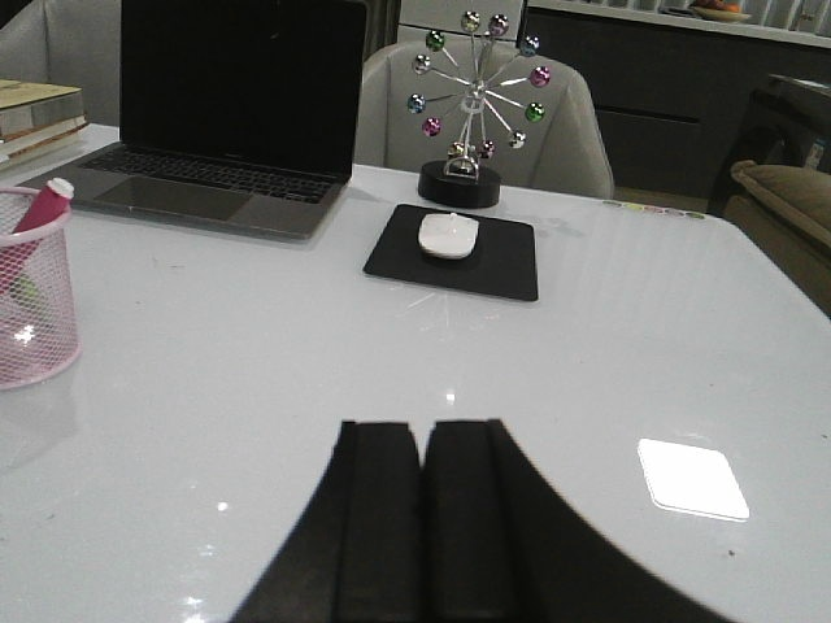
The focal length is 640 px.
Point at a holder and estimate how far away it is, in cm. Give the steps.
Position in the image: (33, 304)
Edge pixels: (39, 190), (39, 382)
Apparent size = 382 - 190 = 192 px
Real size: about 11.7 cm
Depth = focal length * real size / apparent size = 640 * 11.7 / 192 = 39.0 cm
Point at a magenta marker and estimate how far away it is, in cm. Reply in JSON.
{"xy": [38, 212], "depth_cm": 37.8}
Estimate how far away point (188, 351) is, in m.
0.448
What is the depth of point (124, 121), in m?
0.818
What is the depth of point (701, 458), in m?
0.411
